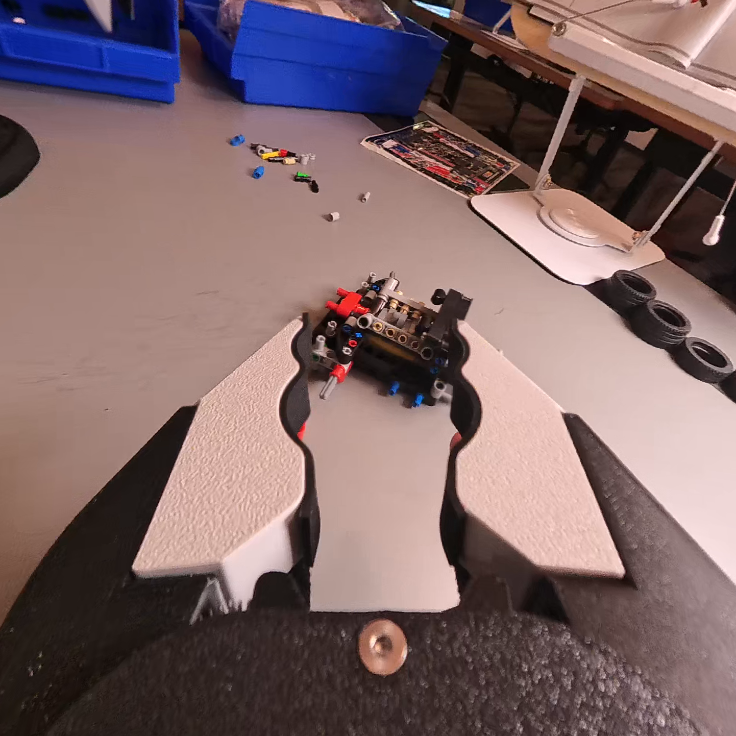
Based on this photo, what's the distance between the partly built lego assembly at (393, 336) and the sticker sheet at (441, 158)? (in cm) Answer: About 40.5 cm.
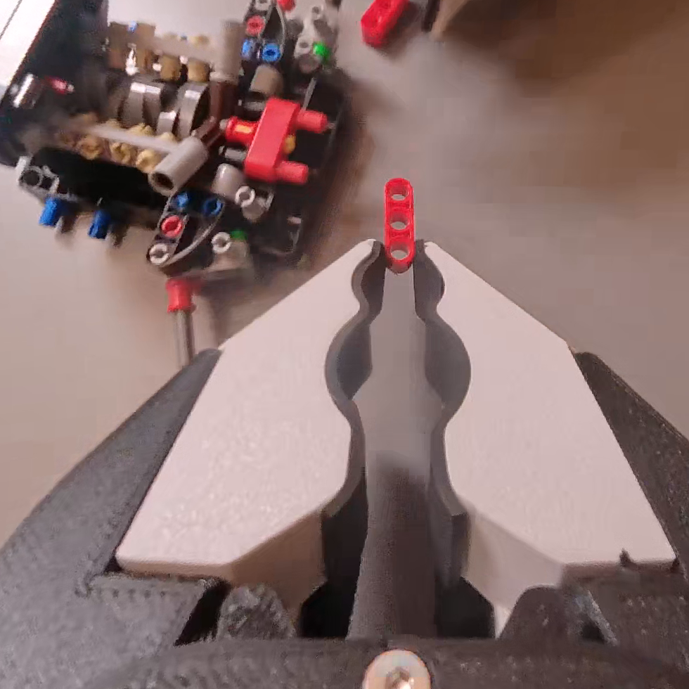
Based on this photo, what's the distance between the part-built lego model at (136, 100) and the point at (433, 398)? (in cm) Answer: About 11.3 cm.
